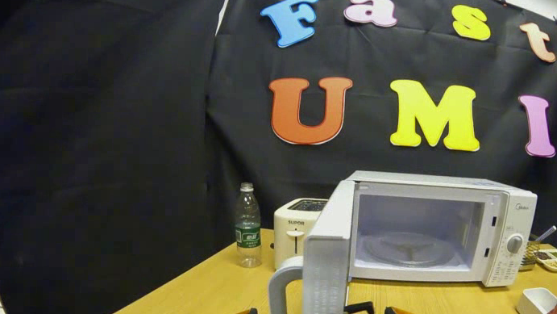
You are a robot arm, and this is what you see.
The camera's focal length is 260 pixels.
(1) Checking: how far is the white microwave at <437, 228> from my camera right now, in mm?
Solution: 517 mm
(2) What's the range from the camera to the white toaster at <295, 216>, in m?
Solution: 0.498 m
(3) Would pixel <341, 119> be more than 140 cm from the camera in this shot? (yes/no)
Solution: no
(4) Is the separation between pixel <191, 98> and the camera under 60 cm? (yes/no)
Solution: no
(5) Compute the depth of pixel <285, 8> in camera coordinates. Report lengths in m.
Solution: 0.987 m
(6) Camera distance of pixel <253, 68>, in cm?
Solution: 97.7 cm
